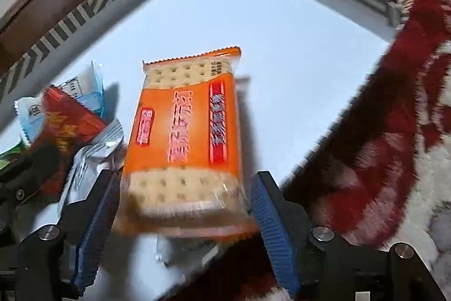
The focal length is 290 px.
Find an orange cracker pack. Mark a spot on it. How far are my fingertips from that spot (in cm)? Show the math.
Where the fingertips would meet: at (186, 189), depth ≈ 12.9 cm
Orange cracker pack: at (188, 140), depth ≈ 14.6 cm
Forward = object depth - fingertip depth = 14.6 - 12.9 = 1.7 cm
Right of the fingertips ≈ 0.1 cm
Down from the fingertips ≈ -2.1 cm
Straight-line distance = √(forward² + right² + down²) = √(1.7² + 0.1² + (-2.1)²) = 2.7 cm
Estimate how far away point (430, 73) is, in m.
0.18
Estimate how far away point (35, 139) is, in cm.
18.5
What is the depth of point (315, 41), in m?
0.20
